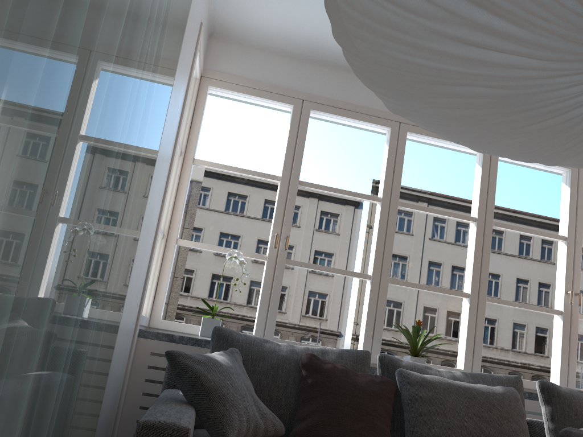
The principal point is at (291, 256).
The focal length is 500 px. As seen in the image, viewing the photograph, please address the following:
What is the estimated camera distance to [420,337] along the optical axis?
10.3 ft

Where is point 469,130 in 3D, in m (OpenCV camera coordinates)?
(0.48, -0.34, 1.36)

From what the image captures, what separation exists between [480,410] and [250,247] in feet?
190

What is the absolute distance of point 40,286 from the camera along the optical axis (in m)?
1.03

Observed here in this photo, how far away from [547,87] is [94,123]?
40.4 inches

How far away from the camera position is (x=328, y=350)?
2.57m

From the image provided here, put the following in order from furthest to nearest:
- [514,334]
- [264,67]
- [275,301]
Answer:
[514,334] → [264,67] → [275,301]

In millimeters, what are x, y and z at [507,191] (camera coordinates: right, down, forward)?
(10733, -3224, 25010)

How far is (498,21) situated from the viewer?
93cm

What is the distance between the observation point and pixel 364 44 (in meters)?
1.16

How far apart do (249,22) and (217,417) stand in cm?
245

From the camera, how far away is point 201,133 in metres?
30.3

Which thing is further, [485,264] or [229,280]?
[229,280]

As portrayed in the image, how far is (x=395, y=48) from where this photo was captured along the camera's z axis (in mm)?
1108

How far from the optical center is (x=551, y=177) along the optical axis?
23.8 meters

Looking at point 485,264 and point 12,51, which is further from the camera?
point 485,264

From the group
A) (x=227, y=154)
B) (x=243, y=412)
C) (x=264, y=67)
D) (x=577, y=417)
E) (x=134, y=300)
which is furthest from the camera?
(x=227, y=154)

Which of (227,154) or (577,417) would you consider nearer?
(577,417)

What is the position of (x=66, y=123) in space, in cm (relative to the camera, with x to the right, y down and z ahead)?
(-45, -27, 101)

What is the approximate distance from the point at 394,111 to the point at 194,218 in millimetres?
59969

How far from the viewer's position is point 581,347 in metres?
45.4

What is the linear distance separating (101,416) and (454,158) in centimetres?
2680

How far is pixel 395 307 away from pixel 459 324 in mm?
6583
